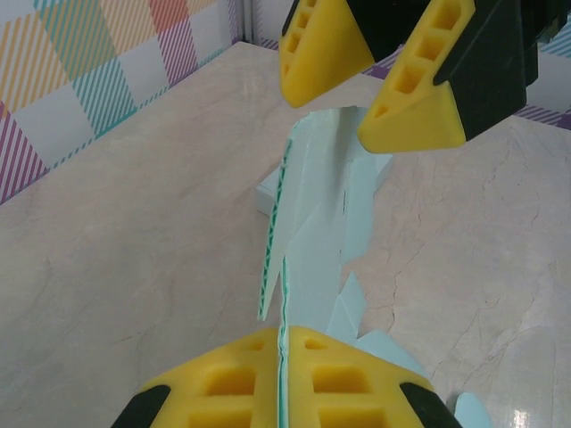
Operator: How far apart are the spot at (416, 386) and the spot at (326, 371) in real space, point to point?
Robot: Just about 1.7 centimeters.
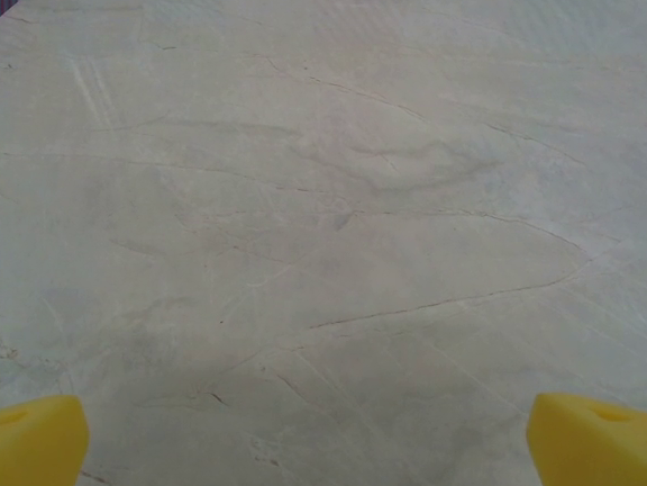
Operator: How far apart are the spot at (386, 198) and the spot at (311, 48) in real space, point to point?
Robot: Just about 13.3 centimeters.
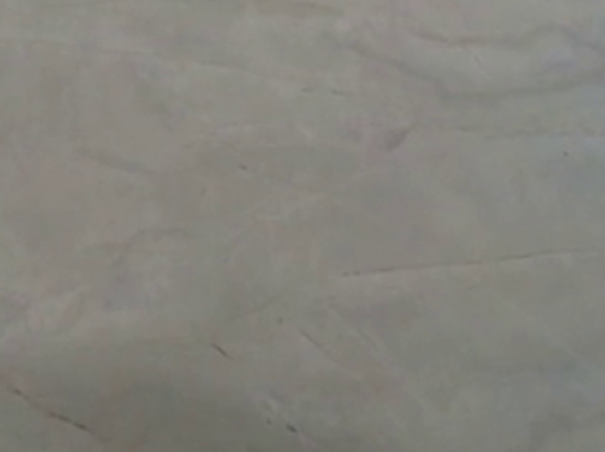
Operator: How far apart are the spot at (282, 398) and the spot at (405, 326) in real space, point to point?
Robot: Just about 3.8 centimeters.
